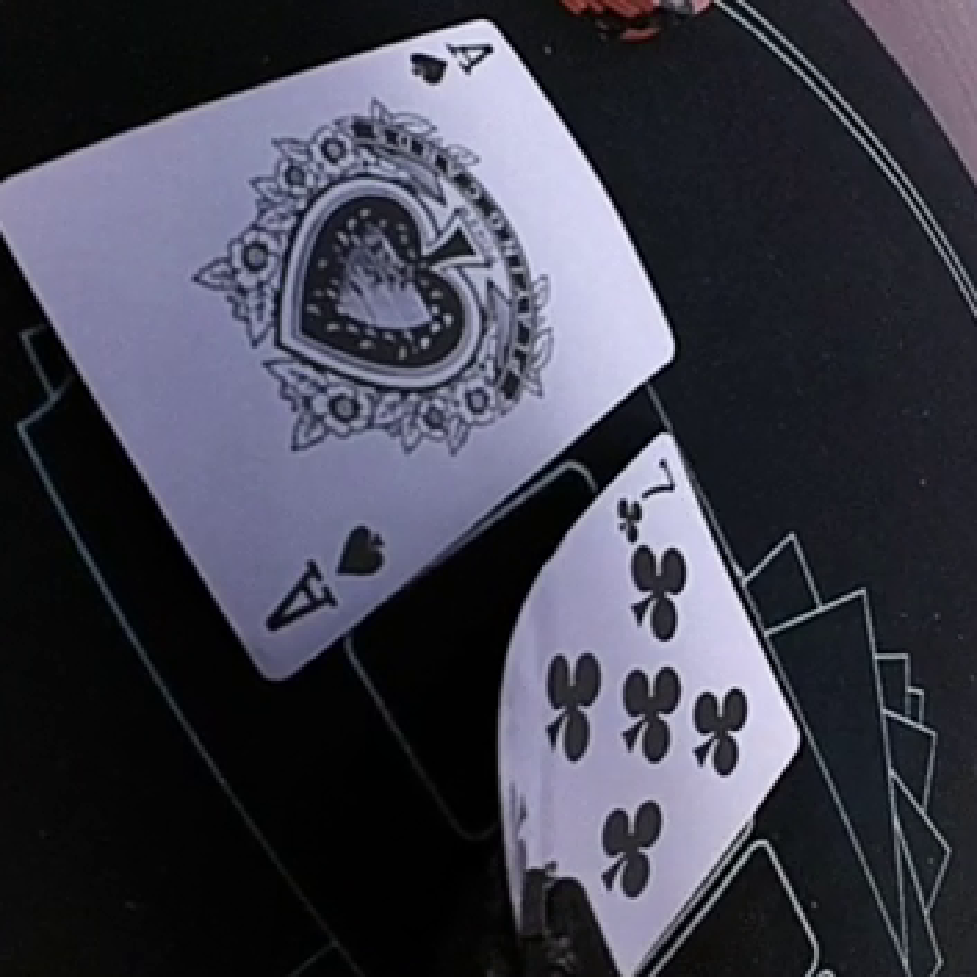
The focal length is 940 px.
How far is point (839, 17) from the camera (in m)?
0.23
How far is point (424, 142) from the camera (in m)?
0.13
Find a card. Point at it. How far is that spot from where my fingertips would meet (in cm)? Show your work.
Where the fingertips would meet: pixel (527, 916), depth ≈ 9.2 cm
Card: pixel (347, 294), depth ≈ 11.2 cm
Ahead = object depth - fingertip depth = 11.2 - 9.2 = 2.0 cm
Right of the fingertips ≈ -2.2 cm
Down from the fingertips ≈ -6.9 cm
Straight-line distance = sqrt(ahead^2 + right^2 + down^2) = sqrt(2.0^2 + (-2.2)^2 + (-6.9)^2) = 7.5 cm
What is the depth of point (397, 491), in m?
0.11
